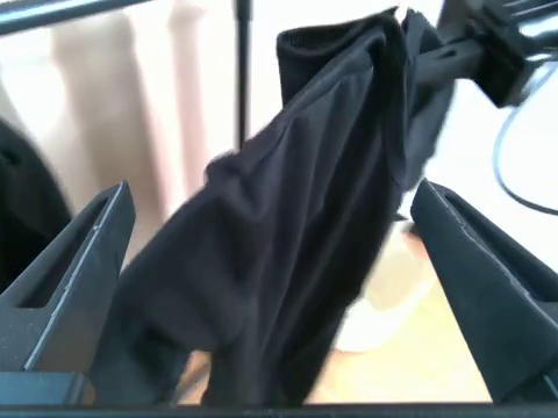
- Can you measure the surface at (392, 271) to the surface at (149, 187) in cm? A rough figure will do. Number only.
= 88
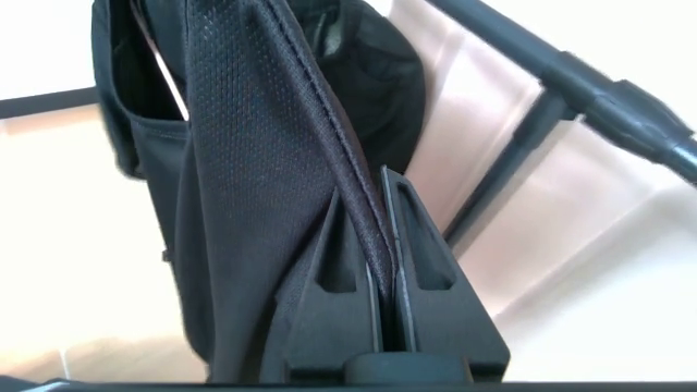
- Can you measure the surface at (65, 306) to the surface at (479, 97) in cm? A rough figure will do. Number only.
= 126
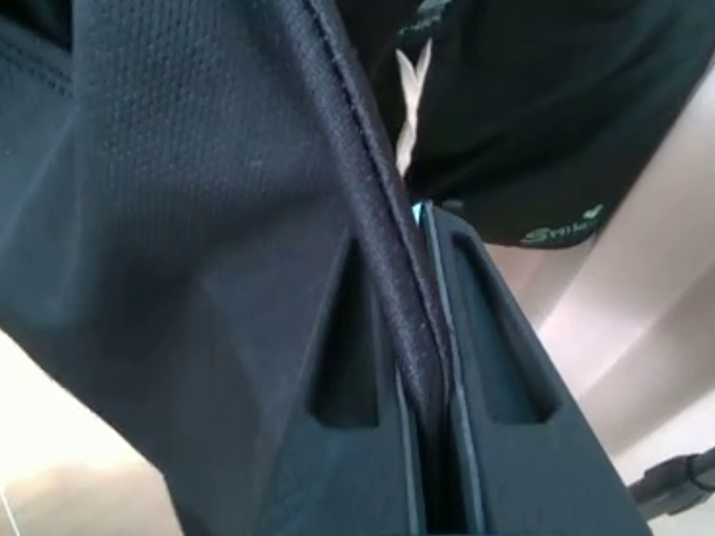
- Can you measure the surface at (649, 423) to the surface at (517, 12) in cm? A rough figure will do. Number only.
= 69
